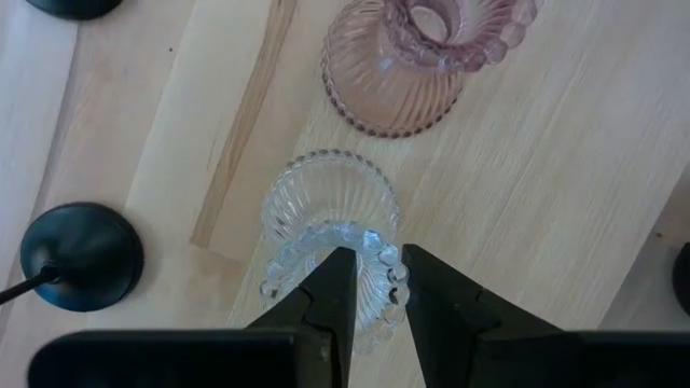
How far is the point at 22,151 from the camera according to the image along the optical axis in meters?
0.204

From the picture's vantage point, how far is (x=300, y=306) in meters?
0.066

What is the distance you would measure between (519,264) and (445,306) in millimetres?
140

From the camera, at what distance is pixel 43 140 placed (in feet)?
0.670

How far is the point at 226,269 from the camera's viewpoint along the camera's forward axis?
8.78 inches

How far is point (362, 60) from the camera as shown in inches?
5.75

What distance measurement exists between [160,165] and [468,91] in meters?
0.181

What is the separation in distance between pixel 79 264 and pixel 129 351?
21.7 cm

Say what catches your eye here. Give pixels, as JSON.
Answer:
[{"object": "pink ribbed glass holder", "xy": [415, 59]}]

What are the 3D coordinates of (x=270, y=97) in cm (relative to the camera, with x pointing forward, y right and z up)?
(20.8, -4.7, 5.9)

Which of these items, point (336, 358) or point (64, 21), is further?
point (64, 21)

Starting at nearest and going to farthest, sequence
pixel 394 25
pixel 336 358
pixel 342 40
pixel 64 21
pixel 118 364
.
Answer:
pixel 118 364, pixel 336 358, pixel 394 25, pixel 342 40, pixel 64 21

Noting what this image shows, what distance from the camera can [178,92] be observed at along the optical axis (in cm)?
20.4

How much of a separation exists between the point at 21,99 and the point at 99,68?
4.9 centimetres

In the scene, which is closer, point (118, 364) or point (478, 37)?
point (118, 364)

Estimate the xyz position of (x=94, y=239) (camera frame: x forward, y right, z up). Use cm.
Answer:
(20.5, -15.1, -2.6)

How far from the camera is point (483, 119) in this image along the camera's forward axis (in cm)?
17.5

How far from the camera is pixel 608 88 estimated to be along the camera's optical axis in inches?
6.95
